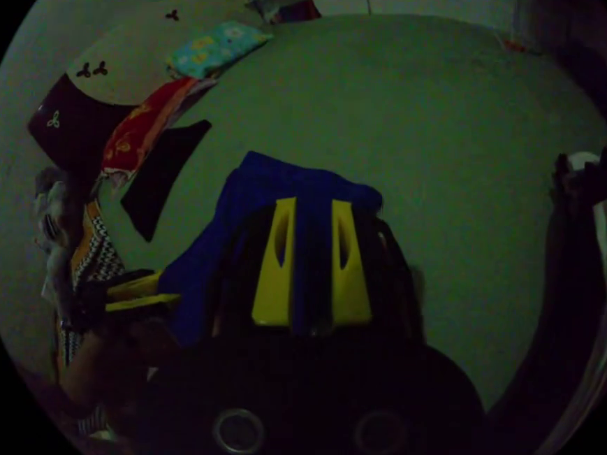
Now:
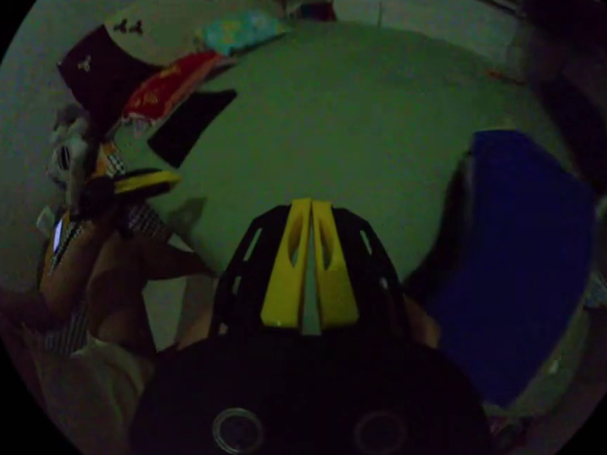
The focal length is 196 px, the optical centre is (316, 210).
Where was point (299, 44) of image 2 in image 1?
[283, 48]
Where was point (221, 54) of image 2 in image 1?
[196, 78]
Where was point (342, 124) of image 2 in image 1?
[365, 150]
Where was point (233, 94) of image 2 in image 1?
[207, 125]
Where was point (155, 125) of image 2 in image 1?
[130, 177]
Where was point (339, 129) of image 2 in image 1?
[363, 161]
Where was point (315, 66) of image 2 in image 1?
[306, 68]
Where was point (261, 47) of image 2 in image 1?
[241, 61]
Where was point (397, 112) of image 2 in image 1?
[441, 115]
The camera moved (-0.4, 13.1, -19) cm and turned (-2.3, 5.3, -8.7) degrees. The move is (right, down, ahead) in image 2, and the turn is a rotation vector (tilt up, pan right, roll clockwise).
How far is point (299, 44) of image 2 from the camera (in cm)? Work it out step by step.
In image 1: (283, 48)
Lens distortion: too large to triangulate
Depth by eye ≈ 90.0 cm
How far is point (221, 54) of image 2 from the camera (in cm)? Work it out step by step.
In image 1: (196, 78)
Lens distortion: too large to triangulate
Depth by eye ≈ 82.6 cm
